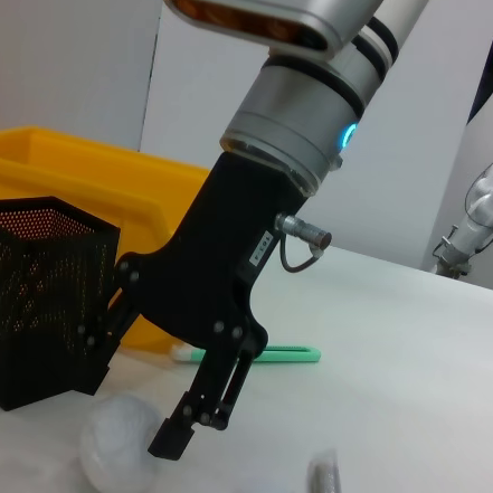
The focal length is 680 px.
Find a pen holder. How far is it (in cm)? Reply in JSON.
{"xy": [32, 280], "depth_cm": 38.4}
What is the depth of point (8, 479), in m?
0.353
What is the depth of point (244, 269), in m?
0.315
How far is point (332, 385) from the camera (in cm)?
51.2
